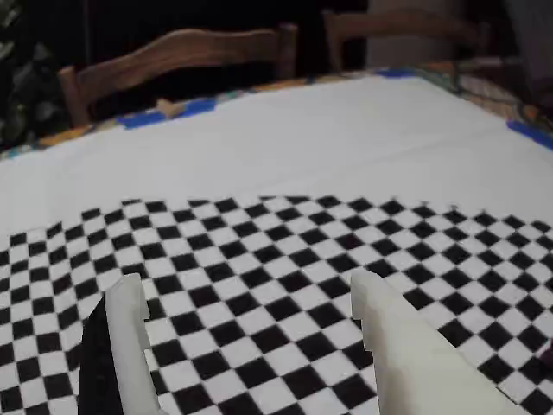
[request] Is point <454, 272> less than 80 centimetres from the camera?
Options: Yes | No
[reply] Yes
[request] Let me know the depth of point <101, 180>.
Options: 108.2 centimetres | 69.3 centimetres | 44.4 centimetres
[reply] 44.4 centimetres
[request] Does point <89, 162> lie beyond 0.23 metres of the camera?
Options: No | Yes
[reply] Yes
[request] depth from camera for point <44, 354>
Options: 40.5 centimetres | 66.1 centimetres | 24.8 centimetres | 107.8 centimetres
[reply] 24.8 centimetres
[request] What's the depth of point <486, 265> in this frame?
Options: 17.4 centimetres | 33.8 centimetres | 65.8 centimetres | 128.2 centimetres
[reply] 33.8 centimetres
